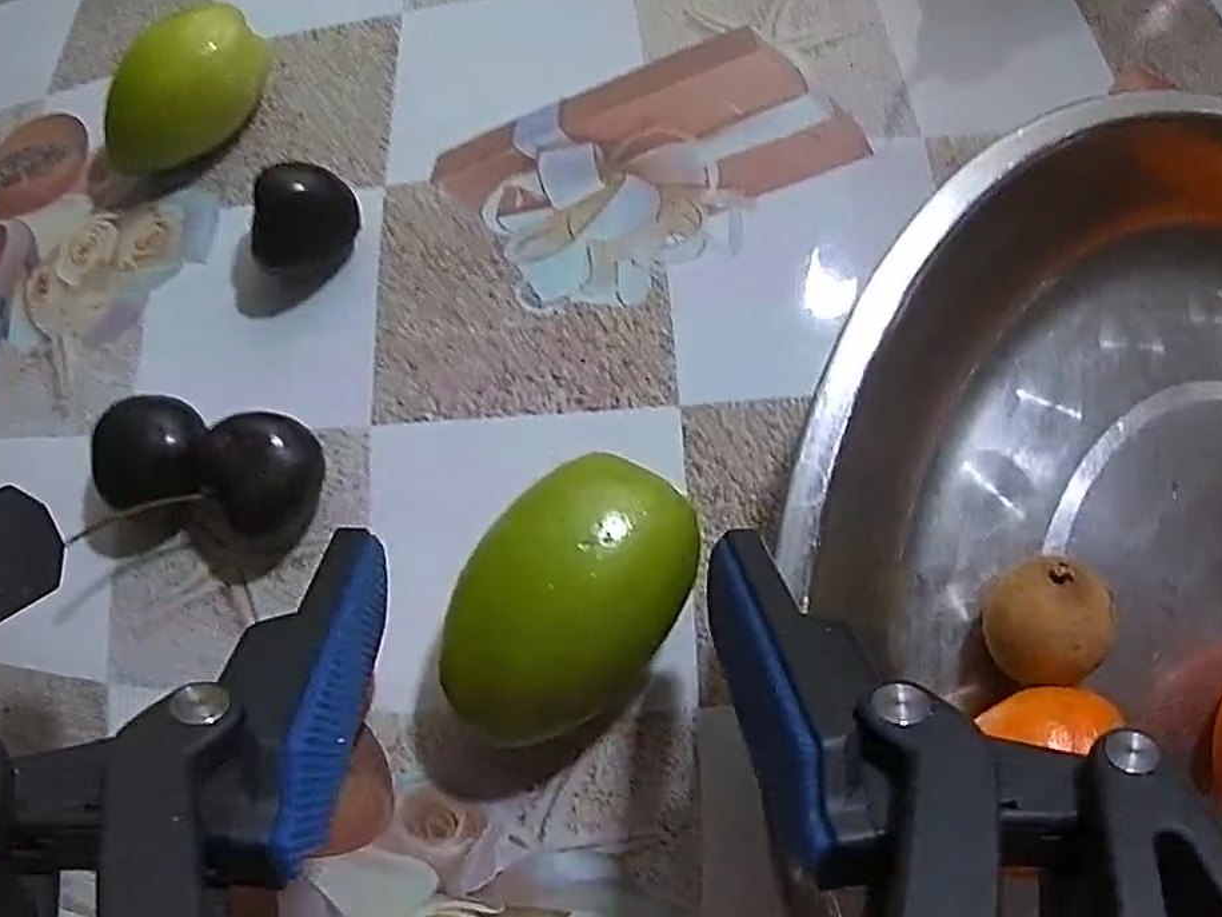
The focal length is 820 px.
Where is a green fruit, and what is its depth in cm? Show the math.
Position in the image: (576, 581)
Endpoints: (474, 551), (652, 653)
Apparent span = sqrt((652 - 474)**2 + (653 - 551)**2) = 205 px
Real span ~ 3.4 cm
Depth = focal length * real span / apparent span = 820 * 3.4 / 205 = 13.6 cm
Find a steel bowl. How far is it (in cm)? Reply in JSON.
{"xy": [1146, 341], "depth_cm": 15.3}
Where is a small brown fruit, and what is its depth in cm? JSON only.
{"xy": [1043, 612], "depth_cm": 12.0}
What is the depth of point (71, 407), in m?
0.192
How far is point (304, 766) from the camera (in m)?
0.074
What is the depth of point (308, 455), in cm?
16.1
